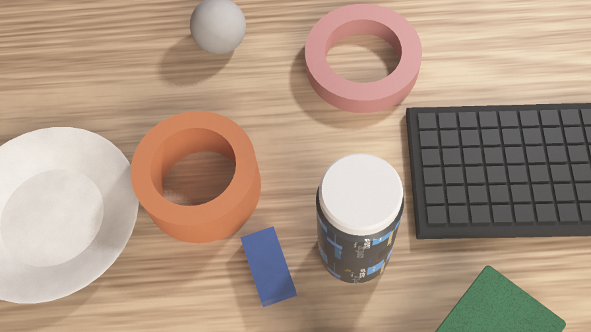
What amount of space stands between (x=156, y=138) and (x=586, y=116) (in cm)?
39.8

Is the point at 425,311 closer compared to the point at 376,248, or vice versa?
the point at 376,248

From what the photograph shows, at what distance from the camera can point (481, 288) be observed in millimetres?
524

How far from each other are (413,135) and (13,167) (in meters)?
0.381

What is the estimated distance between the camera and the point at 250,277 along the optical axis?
0.575 metres

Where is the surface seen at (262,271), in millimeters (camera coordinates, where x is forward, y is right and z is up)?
(558, -29, -91)

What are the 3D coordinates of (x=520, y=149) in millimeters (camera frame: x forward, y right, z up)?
(597, 206, 15)

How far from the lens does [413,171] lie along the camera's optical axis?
597 mm

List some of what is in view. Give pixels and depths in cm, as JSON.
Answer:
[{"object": "ball", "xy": [217, 26], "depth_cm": 63.1}, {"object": "plate", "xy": [61, 212], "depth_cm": 60.6}, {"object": "block", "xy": [268, 267], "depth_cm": 55.9}]

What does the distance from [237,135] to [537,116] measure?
28.1 centimetres

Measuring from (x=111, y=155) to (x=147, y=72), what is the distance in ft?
0.350

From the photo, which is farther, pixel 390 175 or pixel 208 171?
pixel 208 171

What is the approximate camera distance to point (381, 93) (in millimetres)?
621

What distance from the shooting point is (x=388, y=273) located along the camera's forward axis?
1.874 ft

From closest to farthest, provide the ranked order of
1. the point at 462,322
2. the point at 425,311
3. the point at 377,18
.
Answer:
the point at 462,322 < the point at 425,311 < the point at 377,18

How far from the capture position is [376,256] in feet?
1.650

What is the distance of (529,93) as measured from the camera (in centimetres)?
64.1

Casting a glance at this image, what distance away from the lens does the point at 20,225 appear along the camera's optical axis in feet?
1.977
